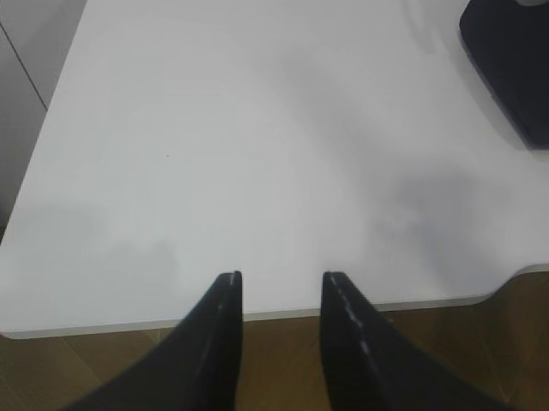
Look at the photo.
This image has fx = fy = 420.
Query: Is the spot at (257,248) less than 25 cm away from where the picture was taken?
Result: no
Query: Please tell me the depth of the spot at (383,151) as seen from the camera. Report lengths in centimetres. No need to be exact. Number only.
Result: 46
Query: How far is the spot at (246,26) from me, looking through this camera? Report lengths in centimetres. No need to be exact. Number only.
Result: 60
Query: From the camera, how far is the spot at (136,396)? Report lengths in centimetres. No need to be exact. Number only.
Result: 6
